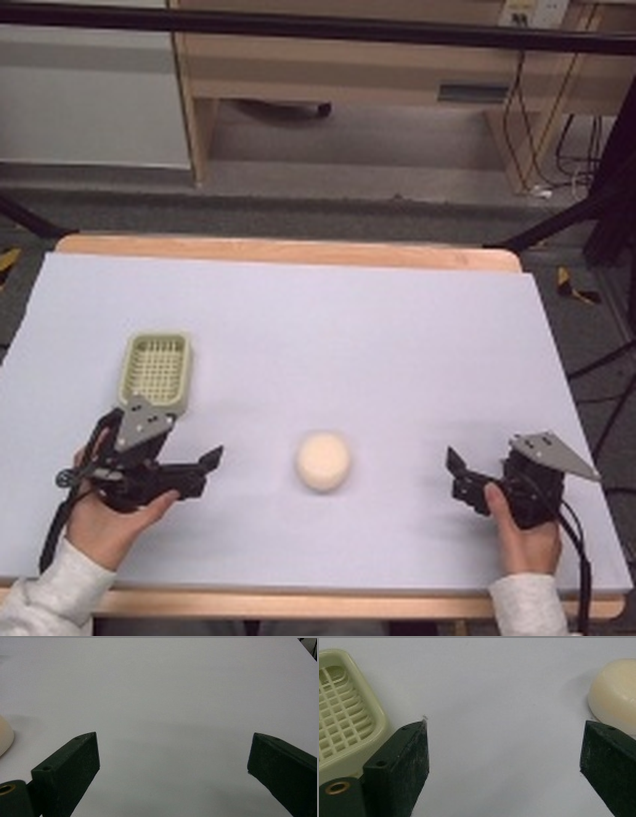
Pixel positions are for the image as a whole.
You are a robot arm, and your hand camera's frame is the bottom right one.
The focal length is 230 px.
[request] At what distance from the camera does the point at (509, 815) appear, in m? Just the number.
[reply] 0.155
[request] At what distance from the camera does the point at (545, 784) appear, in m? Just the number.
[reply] 0.167
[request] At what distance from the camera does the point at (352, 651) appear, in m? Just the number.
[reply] 0.258
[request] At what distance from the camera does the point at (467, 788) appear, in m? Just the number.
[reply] 0.165
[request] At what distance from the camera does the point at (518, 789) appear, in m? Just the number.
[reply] 0.165
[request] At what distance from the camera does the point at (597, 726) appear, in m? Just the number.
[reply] 0.091
